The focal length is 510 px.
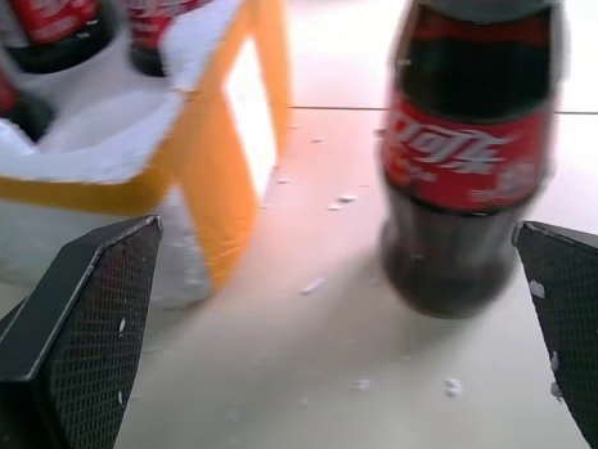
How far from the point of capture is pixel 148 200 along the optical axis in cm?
15.8

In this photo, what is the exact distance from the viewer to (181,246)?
0.193m

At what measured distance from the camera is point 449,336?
0.208 meters

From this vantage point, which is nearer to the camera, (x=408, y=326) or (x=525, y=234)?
(x=525, y=234)

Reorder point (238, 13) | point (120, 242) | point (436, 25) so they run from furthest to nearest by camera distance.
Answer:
point (238, 13) → point (436, 25) → point (120, 242)

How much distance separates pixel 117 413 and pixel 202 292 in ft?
0.483

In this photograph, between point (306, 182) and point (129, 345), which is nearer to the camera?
point (129, 345)

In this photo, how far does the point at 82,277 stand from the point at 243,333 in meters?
0.152

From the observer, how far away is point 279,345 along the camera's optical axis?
21.1 cm

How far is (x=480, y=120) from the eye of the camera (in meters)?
0.137

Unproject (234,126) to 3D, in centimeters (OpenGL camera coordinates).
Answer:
(-2.7, 4.1, -20.9)

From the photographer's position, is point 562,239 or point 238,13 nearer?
point 562,239

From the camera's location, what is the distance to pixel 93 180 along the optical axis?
14.9 cm

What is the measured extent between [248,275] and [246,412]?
0.060m

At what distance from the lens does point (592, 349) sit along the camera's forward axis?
0.081 meters

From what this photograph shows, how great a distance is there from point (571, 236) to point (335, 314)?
13.7cm

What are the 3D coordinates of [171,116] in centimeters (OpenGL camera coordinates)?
(-4.1, 3.5, -15.9)

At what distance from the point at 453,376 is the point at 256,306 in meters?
0.083

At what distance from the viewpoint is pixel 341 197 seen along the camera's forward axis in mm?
250

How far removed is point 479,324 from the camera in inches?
8.27

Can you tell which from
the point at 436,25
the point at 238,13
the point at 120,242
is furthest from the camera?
the point at 238,13

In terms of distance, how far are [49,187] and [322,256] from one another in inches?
4.78

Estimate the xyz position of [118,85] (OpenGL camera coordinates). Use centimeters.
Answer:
(-8.3, 6.4, -22.7)
